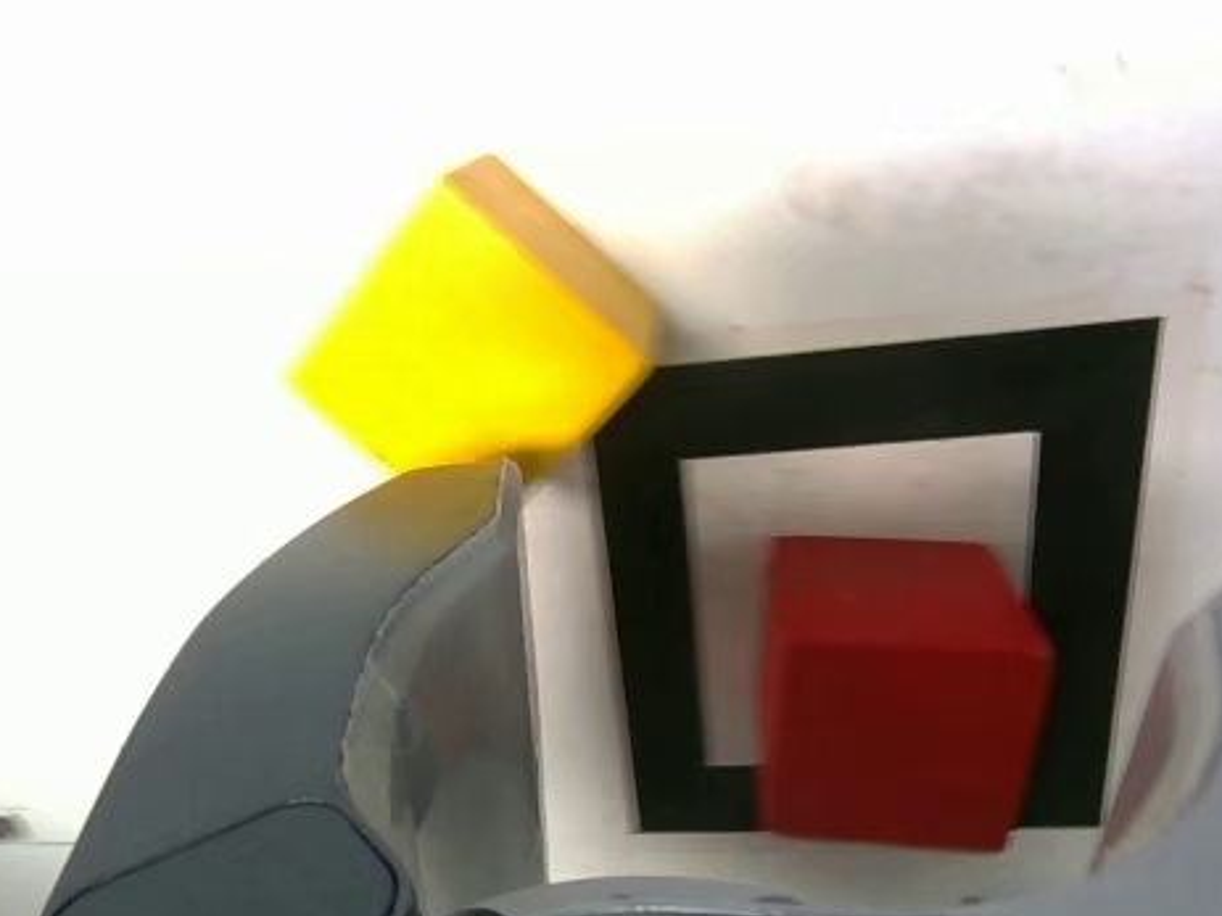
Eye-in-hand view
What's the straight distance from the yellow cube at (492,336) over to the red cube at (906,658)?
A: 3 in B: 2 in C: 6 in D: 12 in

A

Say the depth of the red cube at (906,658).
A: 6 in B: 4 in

A

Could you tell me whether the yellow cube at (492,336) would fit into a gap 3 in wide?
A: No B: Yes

B

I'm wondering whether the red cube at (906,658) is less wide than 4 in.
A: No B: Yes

B

